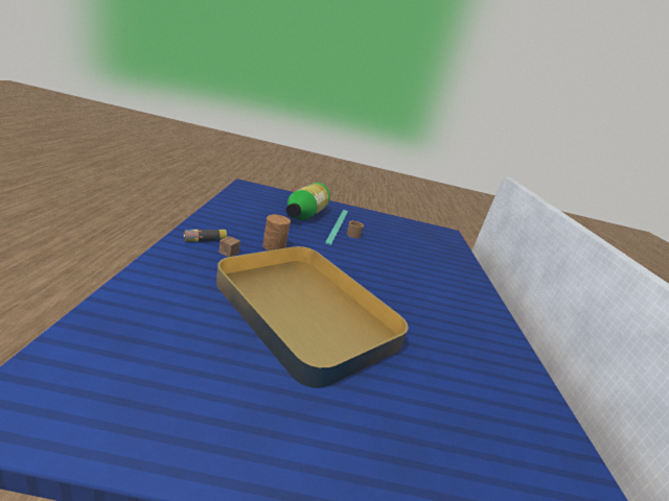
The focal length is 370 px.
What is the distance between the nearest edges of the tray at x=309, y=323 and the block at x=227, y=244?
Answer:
about 2in
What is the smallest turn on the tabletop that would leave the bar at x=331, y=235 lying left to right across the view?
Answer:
about 79 degrees
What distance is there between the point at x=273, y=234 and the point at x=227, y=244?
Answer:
about 3in
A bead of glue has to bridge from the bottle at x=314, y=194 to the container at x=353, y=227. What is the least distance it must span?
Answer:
about 3in
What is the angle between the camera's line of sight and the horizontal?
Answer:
about 25 degrees
